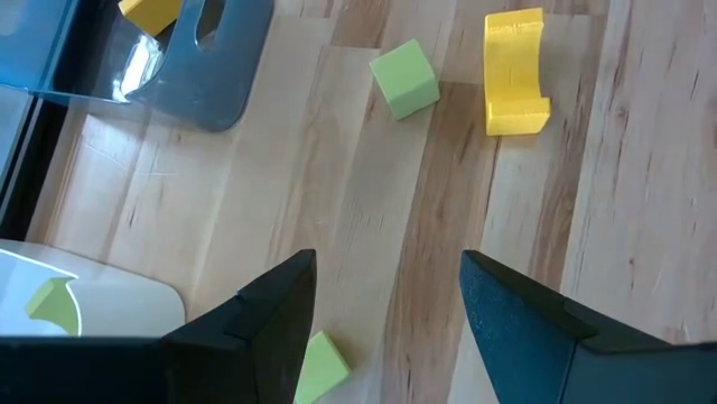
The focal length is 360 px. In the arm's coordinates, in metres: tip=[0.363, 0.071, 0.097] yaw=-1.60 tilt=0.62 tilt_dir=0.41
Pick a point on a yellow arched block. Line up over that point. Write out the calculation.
Yellow arched block: pixel (517, 104)
Going straight down, the gripper lands at: (434, 275)
Offset right in the picture ~ 0.049 m
Offset up in the picture ~ 0.086 m
Picture right, in the arm's axes = (cos(yaw), sin(yaw)) = (cos(-1.60), sin(-1.60)) = (-0.029, -1.000)
Picture up, in the arm's axes = (-sin(yaw), cos(yaw)) = (1.000, -0.029)
Move = offset right * picture right + offset up * picture up = 0.049 * (-0.029, -1.000) + 0.086 * (1.000, -0.029) = (0.085, -0.051) m
New position = tip + move = (0.363, 0.071) + (0.085, -0.051) = (0.448, 0.020) m
Length of the move = sqrt(0.085**2 + (-0.051)**2) = 0.099 m
Lined up to begin with (within 0.02 m)? 0.099 >= 0.02, so no
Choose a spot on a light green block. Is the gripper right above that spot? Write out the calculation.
Light green block: pixel (404, 74)
Going straight down, the gripper lands at: (434, 275)
Offset right in the picture ~ -0.008 m
Offset up in the picture ~ 0.113 m
Picture right, in the arm's axes = (cos(yaw), sin(yaw)) = (cos(-1.60), sin(-1.60)) = (-0.029, -1.000)
Picture up, in the arm's axes = (-sin(yaw), cos(yaw)) = (1.000, -0.029)
Move = offset right * picture right + offset up * picture up = -0.008 * (-0.029, -1.000) + 0.113 * (1.000, -0.029) = (0.113, 0.005) m
New position = tip + move = (0.363, 0.071) + (0.113, 0.005) = (0.476, 0.076) m
Length of the move = sqrt(0.113**2 + 0.005**2) = 0.113 m
Lined up (within 0.02 m)? 0.113 >= 0.02, so no
